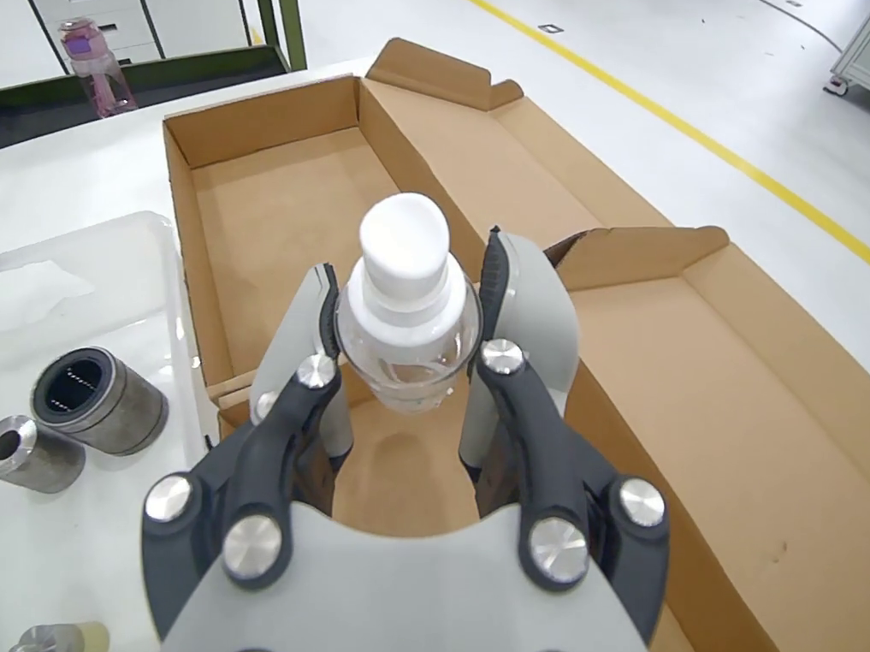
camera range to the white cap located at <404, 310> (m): 0.087
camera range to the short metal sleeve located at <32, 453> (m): 0.234
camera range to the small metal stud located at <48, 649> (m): 0.180
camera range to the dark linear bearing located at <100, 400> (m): 0.234
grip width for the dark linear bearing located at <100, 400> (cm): 5.7
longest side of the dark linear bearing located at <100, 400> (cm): 8.2
